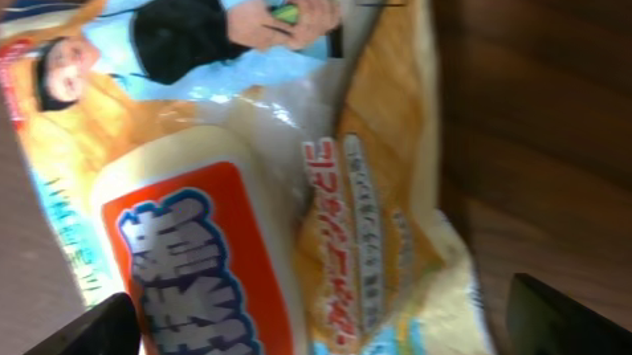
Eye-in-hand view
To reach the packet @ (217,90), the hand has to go left.
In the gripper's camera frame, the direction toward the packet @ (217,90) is up.
